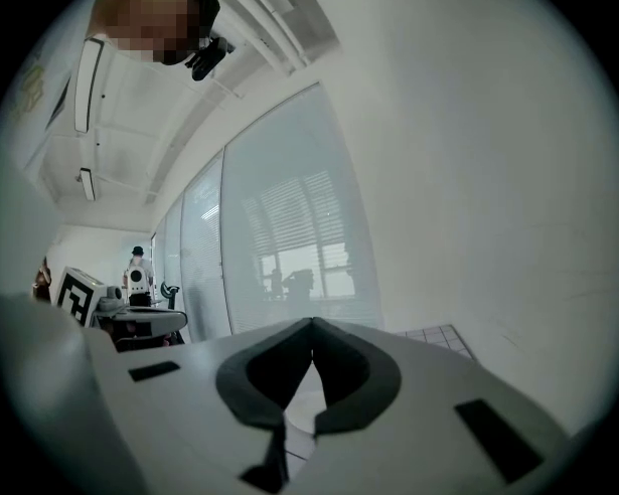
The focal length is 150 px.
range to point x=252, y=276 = 92.0 cm
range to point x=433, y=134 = 45.5 cm
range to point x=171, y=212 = 195.8 cm
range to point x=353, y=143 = 63.6 cm
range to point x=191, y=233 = 143.2 cm
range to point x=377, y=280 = 57.9 cm
